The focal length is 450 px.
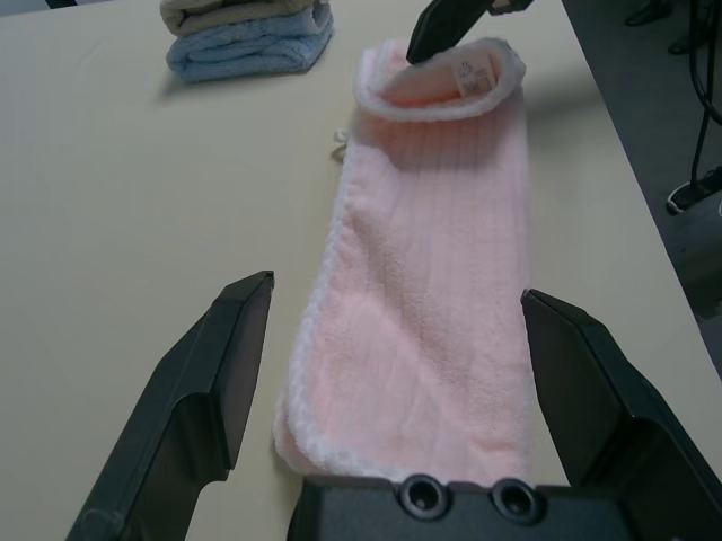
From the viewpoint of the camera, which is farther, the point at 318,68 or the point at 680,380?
the point at 318,68

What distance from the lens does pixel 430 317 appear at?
0.709 feet

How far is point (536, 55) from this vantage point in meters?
0.38

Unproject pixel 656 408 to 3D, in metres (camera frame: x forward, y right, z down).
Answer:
(0.077, 0.052, 0.023)

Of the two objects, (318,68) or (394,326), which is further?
(318,68)

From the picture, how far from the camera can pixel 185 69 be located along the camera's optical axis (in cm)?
45.3

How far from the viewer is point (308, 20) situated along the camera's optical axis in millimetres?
419

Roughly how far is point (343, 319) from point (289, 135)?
0.674 ft

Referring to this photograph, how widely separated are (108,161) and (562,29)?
1.379 ft

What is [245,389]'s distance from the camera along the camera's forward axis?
10.0cm

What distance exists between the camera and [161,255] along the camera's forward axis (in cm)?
29.2

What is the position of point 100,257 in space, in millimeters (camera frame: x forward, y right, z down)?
(302, -177, -12)

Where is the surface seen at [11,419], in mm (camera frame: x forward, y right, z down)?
(224, -177, 74)

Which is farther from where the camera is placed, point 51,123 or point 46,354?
point 51,123

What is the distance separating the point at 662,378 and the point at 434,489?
0.17 meters

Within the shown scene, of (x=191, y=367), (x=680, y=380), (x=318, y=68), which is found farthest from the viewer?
(x=318, y=68)

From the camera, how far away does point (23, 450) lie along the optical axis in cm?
21.2

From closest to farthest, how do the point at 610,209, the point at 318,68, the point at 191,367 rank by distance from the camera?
1. the point at 191,367
2. the point at 610,209
3. the point at 318,68

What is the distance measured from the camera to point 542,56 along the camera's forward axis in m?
0.38

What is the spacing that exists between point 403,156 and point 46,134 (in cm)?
37.9

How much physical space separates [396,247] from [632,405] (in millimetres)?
169

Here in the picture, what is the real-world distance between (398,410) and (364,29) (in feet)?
1.41

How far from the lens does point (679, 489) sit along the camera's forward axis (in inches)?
2.75
